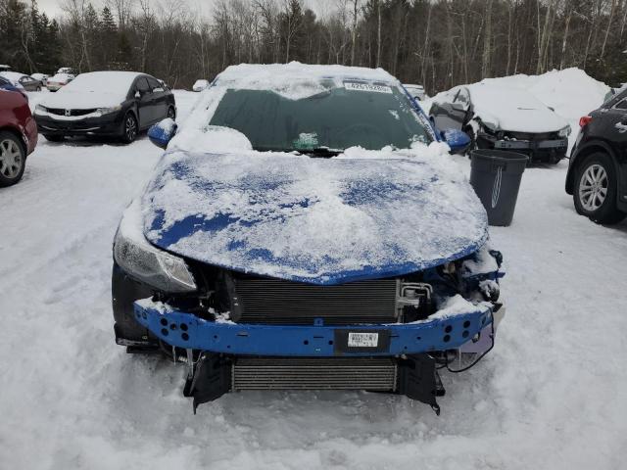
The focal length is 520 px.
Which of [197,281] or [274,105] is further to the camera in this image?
[274,105]

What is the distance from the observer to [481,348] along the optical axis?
287cm

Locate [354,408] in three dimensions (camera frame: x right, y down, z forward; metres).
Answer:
(0.21, 0.89, 2.68)

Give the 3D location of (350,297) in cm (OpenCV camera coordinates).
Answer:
(16, 28, 233)

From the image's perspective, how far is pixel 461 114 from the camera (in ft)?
34.4

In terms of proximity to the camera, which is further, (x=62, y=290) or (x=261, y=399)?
(x=62, y=290)

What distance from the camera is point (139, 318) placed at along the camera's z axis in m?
2.34

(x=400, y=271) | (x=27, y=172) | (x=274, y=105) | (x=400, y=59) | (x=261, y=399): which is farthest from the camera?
(x=400, y=59)

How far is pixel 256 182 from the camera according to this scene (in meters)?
2.85

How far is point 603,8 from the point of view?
3772cm

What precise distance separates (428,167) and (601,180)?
12.8ft

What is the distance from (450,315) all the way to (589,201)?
484cm

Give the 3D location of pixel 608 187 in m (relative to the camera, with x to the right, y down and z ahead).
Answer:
(3.32, -0.53, 5.86)

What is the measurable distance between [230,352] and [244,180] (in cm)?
102

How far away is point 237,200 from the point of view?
8.70 ft

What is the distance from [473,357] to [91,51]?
55007 mm

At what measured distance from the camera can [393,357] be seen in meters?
2.49

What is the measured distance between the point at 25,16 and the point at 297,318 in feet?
209

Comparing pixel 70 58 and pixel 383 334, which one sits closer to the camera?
pixel 383 334

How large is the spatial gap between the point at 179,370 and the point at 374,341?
1.24 meters

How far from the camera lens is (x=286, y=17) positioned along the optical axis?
165 feet

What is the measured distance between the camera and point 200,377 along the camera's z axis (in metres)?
2.33

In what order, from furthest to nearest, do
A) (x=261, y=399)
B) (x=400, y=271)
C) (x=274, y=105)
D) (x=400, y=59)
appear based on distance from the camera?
1. (x=400, y=59)
2. (x=274, y=105)
3. (x=261, y=399)
4. (x=400, y=271)
